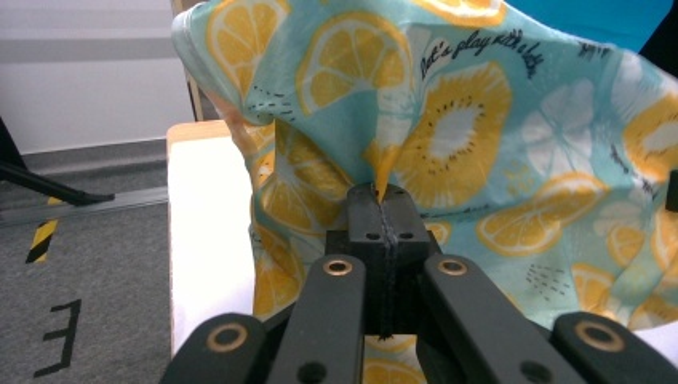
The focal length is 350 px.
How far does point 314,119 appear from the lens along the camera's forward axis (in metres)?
0.11

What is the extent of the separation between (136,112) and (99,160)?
26.0 centimetres

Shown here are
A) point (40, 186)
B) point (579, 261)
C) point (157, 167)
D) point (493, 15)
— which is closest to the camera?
point (493, 15)

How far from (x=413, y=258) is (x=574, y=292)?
0.13 meters

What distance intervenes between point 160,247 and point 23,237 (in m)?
0.43

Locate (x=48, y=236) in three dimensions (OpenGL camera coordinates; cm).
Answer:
(-93.7, -14.1, -110.8)

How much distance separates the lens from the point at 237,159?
46.7 cm

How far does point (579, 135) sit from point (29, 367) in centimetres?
114.0

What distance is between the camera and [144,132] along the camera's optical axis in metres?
1.43

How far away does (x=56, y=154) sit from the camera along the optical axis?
133.9 centimetres

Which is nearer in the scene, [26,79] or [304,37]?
[304,37]

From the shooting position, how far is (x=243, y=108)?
0.12 meters

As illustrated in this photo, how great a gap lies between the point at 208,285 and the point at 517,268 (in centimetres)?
24.9

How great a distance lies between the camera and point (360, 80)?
10.0 cm

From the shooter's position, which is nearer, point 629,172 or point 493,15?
point 493,15

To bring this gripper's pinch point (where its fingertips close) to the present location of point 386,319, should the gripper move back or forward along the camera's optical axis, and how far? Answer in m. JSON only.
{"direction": "back", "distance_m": 0.028}

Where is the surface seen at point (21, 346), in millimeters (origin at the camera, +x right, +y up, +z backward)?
(-772, -374, -839)

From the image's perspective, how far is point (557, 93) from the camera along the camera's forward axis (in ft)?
0.41

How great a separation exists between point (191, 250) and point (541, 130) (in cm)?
30.8

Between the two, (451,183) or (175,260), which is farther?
(175,260)

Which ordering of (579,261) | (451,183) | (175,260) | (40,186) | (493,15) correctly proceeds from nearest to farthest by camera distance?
(493,15)
(451,183)
(579,261)
(175,260)
(40,186)

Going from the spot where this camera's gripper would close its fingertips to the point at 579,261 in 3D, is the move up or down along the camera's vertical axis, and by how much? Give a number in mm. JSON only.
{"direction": "down", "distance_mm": 25}

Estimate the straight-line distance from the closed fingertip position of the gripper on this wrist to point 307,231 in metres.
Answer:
0.03

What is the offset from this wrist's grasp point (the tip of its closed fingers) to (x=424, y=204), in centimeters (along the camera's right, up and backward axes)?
(2.3, 0.3, -2.1)

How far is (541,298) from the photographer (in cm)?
15.2

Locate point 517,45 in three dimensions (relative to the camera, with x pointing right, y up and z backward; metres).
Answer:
(0.055, 0.045, -0.106)

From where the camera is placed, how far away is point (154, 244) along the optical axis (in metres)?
1.12
